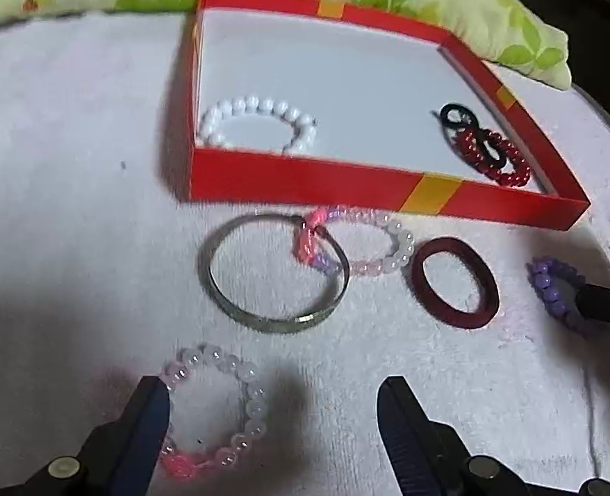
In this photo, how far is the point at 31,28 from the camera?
1.016 feet

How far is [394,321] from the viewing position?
0.620ft

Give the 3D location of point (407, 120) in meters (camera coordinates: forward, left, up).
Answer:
(0.297, -0.076, 0.093)

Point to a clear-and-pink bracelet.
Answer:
(217, 410)

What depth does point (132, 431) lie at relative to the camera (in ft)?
0.272

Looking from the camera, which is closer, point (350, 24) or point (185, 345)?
point (185, 345)

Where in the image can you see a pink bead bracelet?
(365,243)

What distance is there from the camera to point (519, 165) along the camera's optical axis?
298 mm

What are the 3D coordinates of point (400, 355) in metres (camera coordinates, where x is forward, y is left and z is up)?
(0.178, -0.042, -0.046)

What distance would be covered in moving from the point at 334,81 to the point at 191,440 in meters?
0.269

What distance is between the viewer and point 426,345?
0.605ft

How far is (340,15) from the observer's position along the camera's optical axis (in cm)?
39.1

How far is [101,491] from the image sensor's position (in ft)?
0.209

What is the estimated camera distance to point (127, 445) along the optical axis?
0.257 ft

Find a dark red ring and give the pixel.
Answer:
(455, 280)

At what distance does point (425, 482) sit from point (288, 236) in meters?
0.143

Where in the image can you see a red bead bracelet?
(497, 159)

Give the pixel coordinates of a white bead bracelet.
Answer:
(256,124)

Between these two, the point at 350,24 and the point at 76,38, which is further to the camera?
the point at 350,24

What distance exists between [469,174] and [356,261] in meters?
0.126

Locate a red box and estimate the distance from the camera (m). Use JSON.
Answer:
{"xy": [437, 201], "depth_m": 0.230}

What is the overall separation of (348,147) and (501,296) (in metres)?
0.125

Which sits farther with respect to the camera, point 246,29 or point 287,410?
point 246,29
